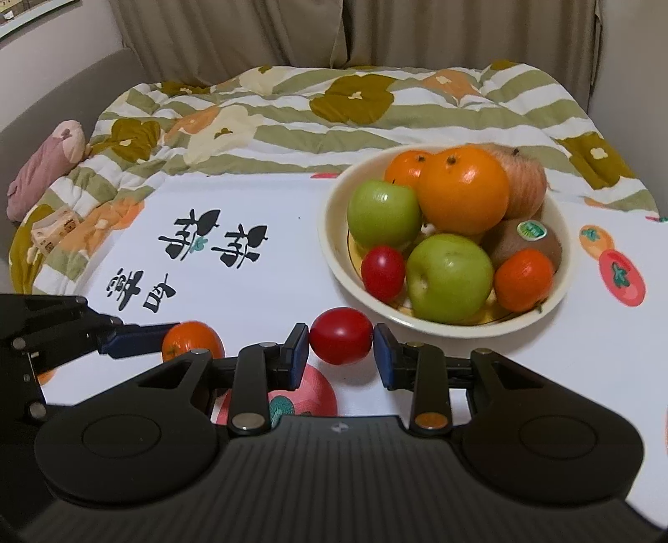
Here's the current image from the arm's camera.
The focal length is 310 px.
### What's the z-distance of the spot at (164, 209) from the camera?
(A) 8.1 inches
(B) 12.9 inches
B

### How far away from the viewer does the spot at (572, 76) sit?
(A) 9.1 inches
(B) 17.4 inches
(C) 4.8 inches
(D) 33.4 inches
D

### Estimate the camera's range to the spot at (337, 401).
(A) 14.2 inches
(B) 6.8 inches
B

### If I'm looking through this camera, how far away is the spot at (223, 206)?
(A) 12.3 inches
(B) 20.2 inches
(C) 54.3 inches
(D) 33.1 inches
A

